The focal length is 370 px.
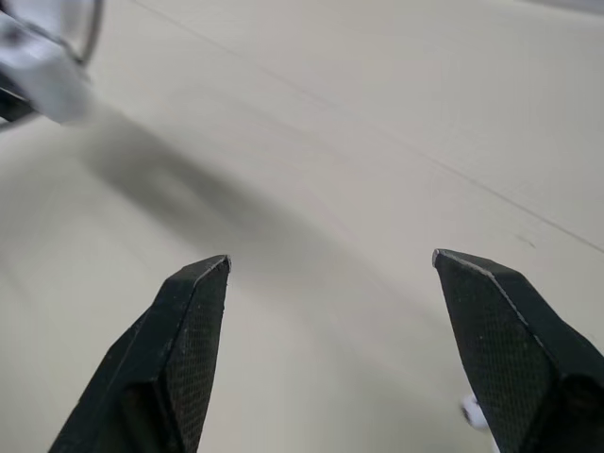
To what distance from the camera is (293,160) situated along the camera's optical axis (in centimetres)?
29.9

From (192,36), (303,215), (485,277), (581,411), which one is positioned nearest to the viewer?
(581,411)

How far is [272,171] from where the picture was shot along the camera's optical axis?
29.5 cm

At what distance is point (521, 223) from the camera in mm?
249

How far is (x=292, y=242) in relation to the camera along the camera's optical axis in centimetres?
25.9

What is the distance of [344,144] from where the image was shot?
303mm

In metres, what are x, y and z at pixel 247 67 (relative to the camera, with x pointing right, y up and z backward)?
(-0.055, 0.163, -0.370)

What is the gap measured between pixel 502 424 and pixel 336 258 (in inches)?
6.95

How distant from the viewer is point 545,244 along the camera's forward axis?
0.24 m

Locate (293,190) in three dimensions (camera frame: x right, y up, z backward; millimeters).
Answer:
(-7, 30, -284)

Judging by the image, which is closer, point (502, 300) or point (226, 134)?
point (502, 300)

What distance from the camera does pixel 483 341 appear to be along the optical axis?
0.250 feet

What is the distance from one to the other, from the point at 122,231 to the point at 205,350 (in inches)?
9.23

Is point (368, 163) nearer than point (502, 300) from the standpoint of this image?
No

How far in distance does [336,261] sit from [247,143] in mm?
136

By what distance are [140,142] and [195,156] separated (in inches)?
2.35

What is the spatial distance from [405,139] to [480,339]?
0.25 meters

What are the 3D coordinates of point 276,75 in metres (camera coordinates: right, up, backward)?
(-0.026, 0.151, -0.359)

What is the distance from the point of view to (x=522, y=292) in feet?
0.23

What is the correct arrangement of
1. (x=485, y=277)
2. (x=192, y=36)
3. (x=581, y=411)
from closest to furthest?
(x=581, y=411)
(x=485, y=277)
(x=192, y=36)

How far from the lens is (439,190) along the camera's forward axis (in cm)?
27.0

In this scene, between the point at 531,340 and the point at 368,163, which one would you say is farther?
the point at 368,163
